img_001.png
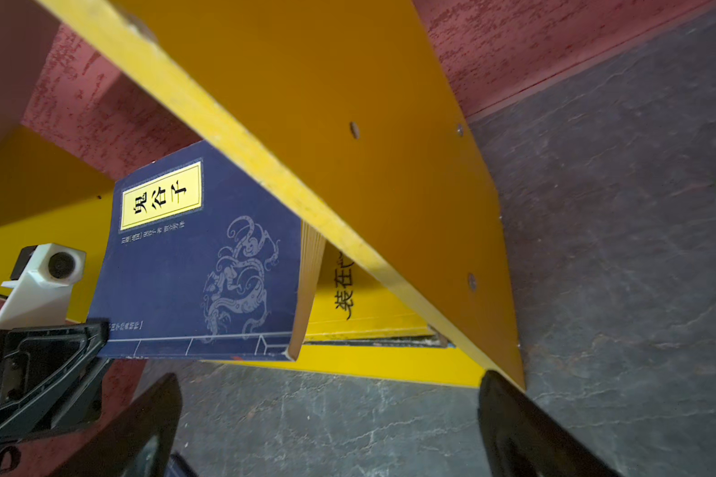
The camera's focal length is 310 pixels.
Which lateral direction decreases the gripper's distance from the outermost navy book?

left

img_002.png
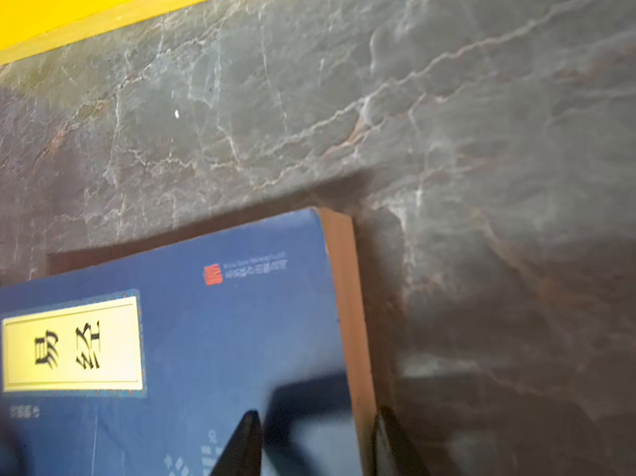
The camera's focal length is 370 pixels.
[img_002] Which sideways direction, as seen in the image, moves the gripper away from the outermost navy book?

right

